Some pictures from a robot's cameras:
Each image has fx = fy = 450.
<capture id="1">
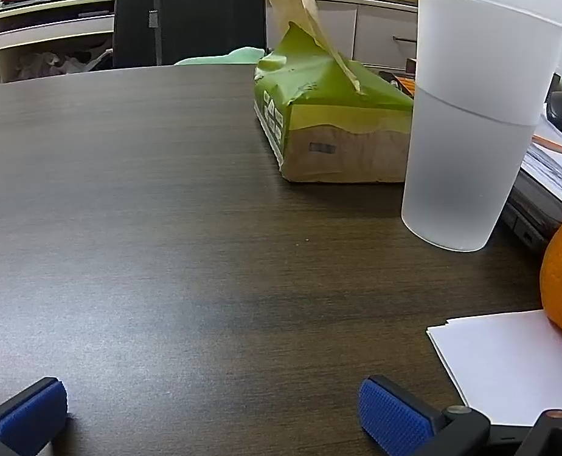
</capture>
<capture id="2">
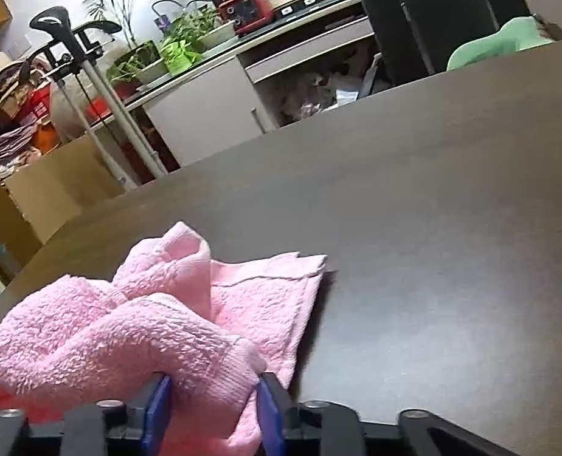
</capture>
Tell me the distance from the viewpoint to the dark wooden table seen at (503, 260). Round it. 20 centimeters
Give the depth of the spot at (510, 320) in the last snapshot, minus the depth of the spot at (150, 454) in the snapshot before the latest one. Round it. 4 centimeters
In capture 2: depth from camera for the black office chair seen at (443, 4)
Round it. 108 centimeters
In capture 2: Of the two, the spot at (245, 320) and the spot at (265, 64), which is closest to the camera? The spot at (245, 320)
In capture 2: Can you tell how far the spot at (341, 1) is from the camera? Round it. 136 centimeters
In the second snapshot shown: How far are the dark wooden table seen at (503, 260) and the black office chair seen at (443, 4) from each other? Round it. 114 centimeters
